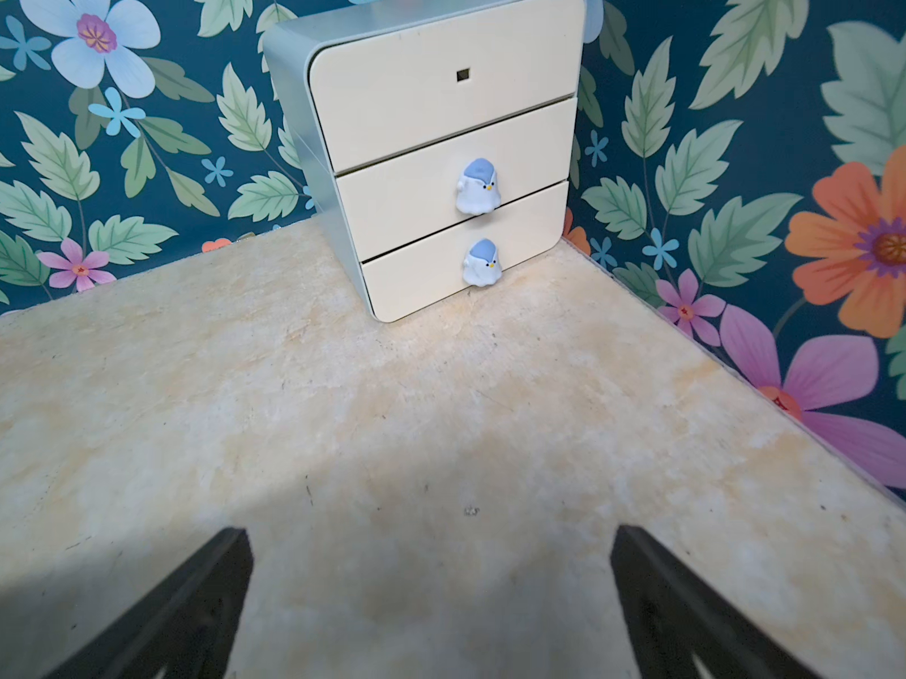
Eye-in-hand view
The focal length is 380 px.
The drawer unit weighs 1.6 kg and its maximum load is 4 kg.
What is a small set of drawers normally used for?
It is normally used for storing and organizing small items.
how far till the fingertips are even with the pale grey-blue drawer box at (448, 154)
I need it in metres. Tell me briefly.
Roughly 0.186 metres.
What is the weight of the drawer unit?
The drawer unit weighs 1.6 kg.
The gripper needs to line up with the pale grey-blue drawer box at (448, 154); what side-to-side move does that take? I need it in metres. Tell me briefly.
Best guess: 0.017 metres to the right.
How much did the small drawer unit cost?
The photo doesn't show its price, so I can't tell.
The pale grey-blue drawer box at (448, 154) relative to the end effector axis, up/down, as seen from the wrist camera? I need it in metres. Tell me briefly.
0.077 metres up in the tool frame.
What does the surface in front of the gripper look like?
It is a cream and beige mottled surface with small dark marks and scratches.
